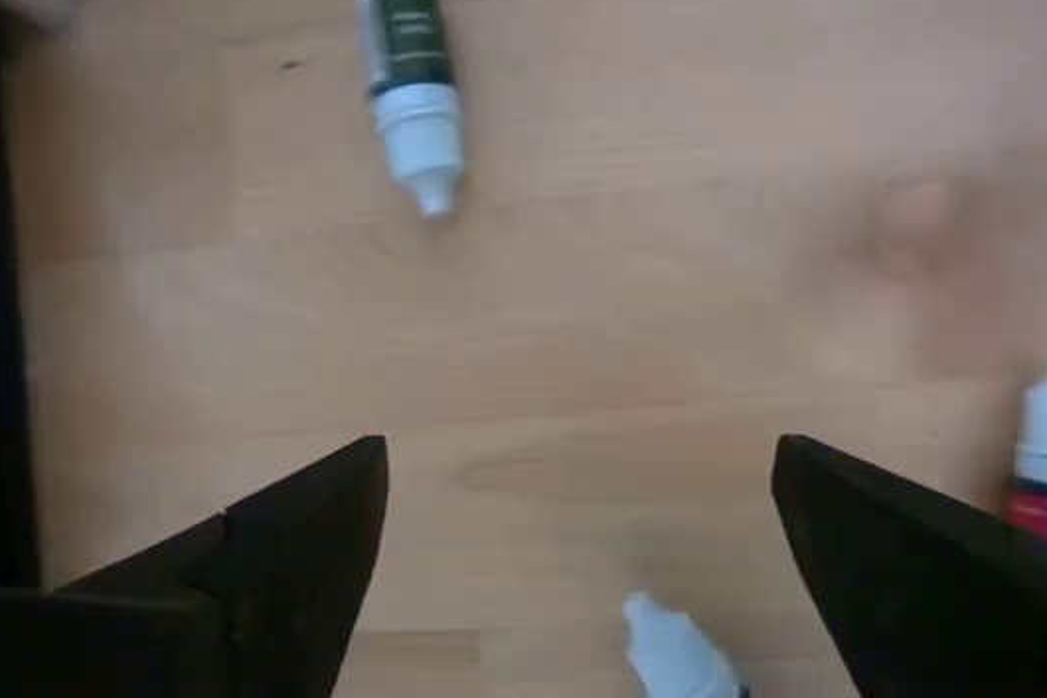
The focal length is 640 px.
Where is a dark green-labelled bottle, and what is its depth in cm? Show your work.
Pixel: (407, 76)
Edge pixels: (372, 106), (460, 94)
Span in the image = sqrt((460 - 372)^2 + (106 - 94)^2) = 89 px
Physical span ≈ 1.8 cm
Depth = focal length * physical span / span in the image = 640 * 1.8 / 89 = 12.9 cm
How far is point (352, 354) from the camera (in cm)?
14.8
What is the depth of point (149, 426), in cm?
15.5
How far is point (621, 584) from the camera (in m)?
0.141
